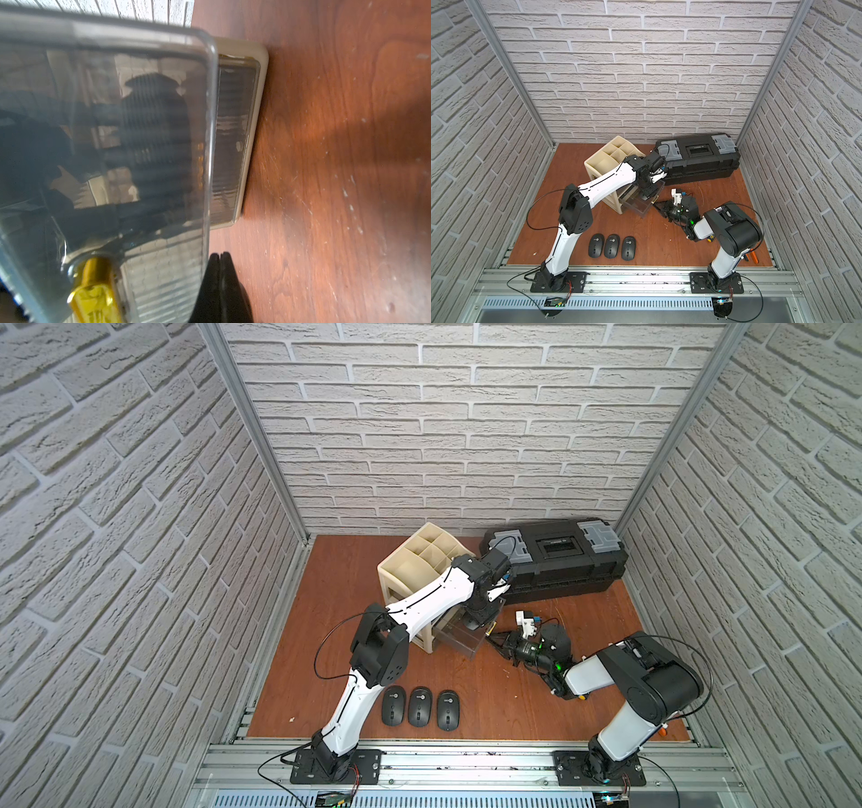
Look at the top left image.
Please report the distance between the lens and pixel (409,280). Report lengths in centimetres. ~7.3 centimetres.
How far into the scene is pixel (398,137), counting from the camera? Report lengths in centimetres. ~7.2 centimetres.
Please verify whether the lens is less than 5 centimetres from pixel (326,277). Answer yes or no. No.
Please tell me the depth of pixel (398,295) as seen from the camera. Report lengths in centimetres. ~7.7 centimetres.
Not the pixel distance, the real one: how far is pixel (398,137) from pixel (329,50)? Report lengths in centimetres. ~5.6 centimetres.
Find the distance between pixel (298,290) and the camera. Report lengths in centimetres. ~14.5 centimetres.
